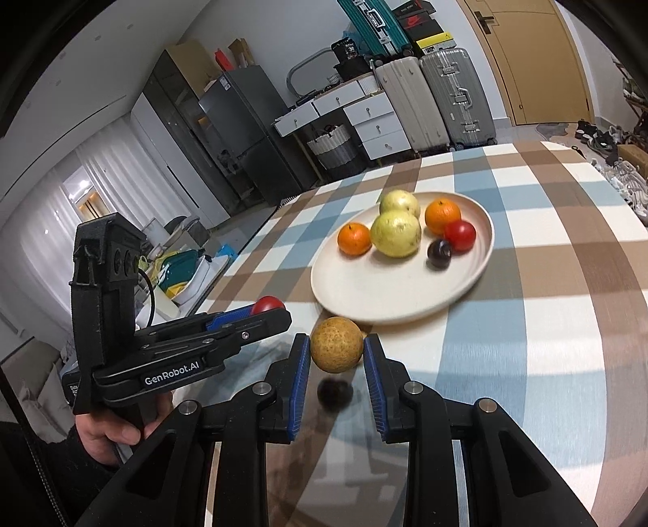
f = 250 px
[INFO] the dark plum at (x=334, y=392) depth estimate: 175mm
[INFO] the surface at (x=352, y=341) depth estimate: 113mm
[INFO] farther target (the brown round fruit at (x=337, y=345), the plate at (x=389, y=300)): The plate
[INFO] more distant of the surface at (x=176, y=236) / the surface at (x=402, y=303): The surface at (x=176, y=236)
